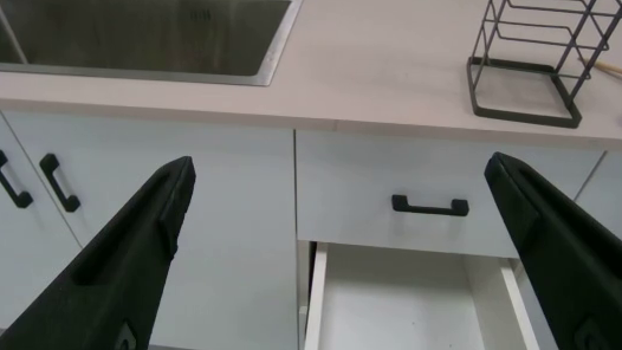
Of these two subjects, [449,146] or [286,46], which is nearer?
[449,146]

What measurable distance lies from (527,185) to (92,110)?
0.487m

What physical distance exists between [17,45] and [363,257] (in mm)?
927

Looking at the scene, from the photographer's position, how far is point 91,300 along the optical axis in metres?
0.075

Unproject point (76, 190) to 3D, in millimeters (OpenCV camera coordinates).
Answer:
(-353, 25, 586)

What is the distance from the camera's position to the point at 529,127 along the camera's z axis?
44.1 cm

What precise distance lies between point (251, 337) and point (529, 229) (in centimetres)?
79.2

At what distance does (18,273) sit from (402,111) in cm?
78.1

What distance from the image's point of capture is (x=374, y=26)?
27.44 inches

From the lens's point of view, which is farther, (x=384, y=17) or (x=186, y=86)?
(x=384, y=17)

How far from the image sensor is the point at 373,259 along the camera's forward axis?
0.785 meters

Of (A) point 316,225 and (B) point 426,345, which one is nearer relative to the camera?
(A) point 316,225

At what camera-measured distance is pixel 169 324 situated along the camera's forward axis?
0.807 m

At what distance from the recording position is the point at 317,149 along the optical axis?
0.488 meters

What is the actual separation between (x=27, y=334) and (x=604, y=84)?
669 millimetres

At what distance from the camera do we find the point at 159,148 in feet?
1.686

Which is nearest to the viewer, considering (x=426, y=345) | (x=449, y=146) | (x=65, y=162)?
(x=449, y=146)

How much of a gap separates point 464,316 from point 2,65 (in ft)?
2.721

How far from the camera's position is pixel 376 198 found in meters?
0.534

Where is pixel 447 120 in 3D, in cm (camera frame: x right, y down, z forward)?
(15.7, -6.3, 44.7)

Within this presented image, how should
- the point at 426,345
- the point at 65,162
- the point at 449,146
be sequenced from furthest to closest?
the point at 426,345
the point at 65,162
the point at 449,146

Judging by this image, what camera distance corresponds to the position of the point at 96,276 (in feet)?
0.273

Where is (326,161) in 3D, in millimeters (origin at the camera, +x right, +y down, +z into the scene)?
(20, -17, 499)
